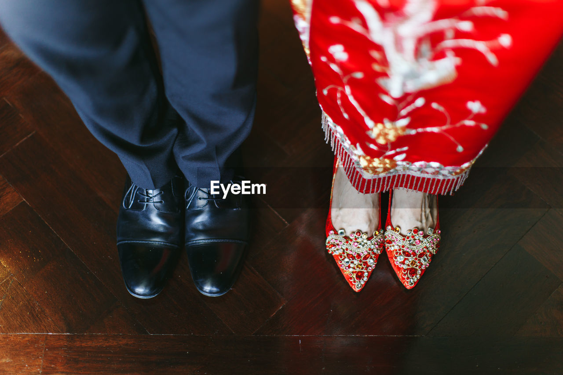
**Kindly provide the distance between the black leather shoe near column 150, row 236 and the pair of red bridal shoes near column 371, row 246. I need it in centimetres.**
34.7 centimeters

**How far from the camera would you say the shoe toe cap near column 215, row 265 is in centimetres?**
91.8 centimeters

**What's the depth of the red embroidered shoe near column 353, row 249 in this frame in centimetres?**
93.8 centimeters

